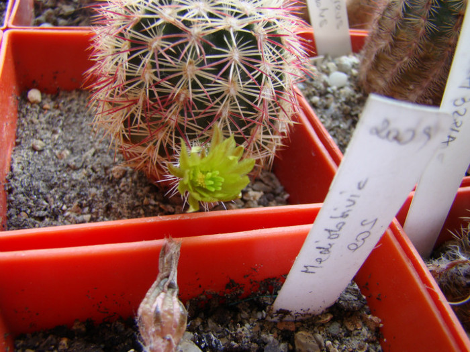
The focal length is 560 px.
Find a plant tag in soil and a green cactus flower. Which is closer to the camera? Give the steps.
Plant tag in soil: pixel (362, 199), depth ≈ 11.9 cm
Green cactus flower: pixel (212, 171), depth ≈ 14.1 cm
Comparison: 11.9 < 14.1
Answer: plant tag in soil
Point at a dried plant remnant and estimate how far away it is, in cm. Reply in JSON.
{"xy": [162, 305], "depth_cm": 11.8}
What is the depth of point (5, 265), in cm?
13.7
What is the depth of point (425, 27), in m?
0.185
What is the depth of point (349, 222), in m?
0.125
